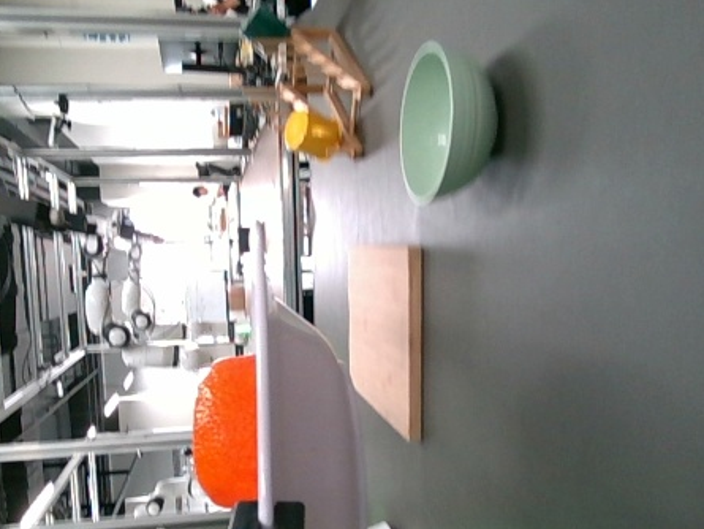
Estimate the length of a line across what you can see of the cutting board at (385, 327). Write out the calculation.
Real size ~ 23.8 cm
Edge pixels: (385, 246), (385, 418)
Size in pixels = 418 - 246 = 172 px
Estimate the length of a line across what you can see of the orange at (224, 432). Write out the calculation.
Real size ~ 5.6 cm
Edge pixels: (223, 359), (226, 506)
Size in pixels = sqrt((226 - 223)**2 + (506 - 359)**2) = 147 px
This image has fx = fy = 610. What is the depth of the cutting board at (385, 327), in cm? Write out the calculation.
Depth = focal length * real size / size in pixels = 610 * 23.8 / 172 = 84.4 cm
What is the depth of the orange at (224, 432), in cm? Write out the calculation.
Depth = focal length * real size / size in pixels = 610 * 5.6 / 147 = 23.2 cm
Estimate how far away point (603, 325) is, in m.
0.389
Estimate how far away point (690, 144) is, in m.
0.314
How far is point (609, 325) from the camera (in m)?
0.384
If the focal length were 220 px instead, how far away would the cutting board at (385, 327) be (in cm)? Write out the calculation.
Depth = focal length * real size / size in pixels = 220 * 23.8 / 172 = 30.4 cm
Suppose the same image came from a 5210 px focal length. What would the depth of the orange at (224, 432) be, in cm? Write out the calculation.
Depth = focal length * real size / size in pixels = 5210 * 5.6 / 147 = 198.5 cm
